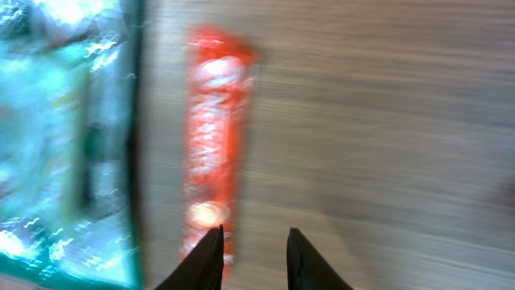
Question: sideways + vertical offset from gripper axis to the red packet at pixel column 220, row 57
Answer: left 1.7 cm; up 5.6 cm

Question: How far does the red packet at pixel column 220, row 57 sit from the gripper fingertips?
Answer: 8.8 cm

